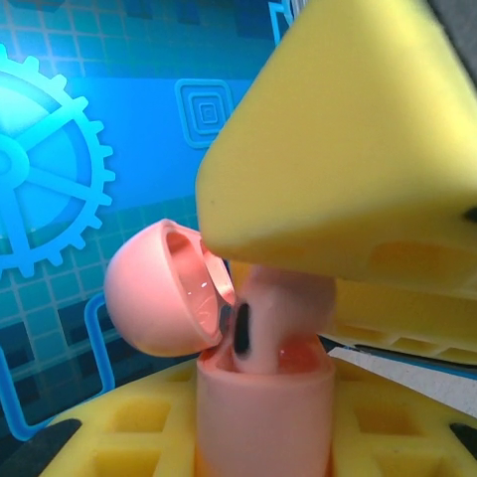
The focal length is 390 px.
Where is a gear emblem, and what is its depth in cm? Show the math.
Location: (25, 174)
Endpoints: (27, 57), (27, 276)
Apparent span = 276 - 57 = 219 px
True span ~ 28.1 cm
Depth = focal length * true span / apparent span = 390 * 28.1 / 219 = 50.0 cm
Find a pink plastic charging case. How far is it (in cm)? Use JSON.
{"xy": [169, 288], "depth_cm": 5.1}
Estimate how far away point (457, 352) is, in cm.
7.7
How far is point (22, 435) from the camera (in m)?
0.48
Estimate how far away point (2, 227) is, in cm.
47.1
